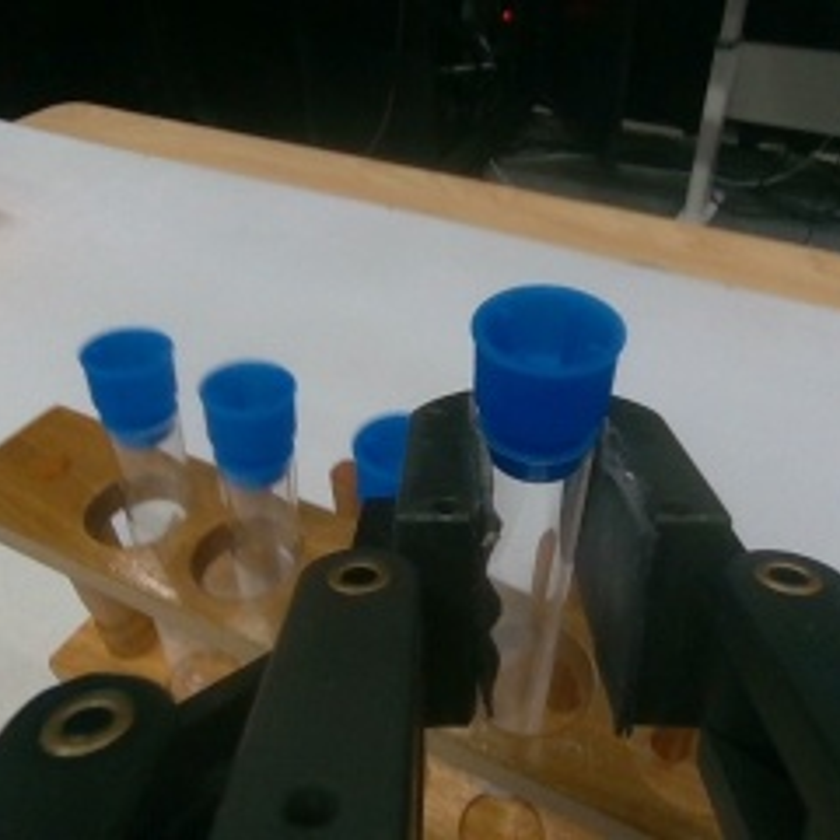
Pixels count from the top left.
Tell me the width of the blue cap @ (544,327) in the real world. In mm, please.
14 mm
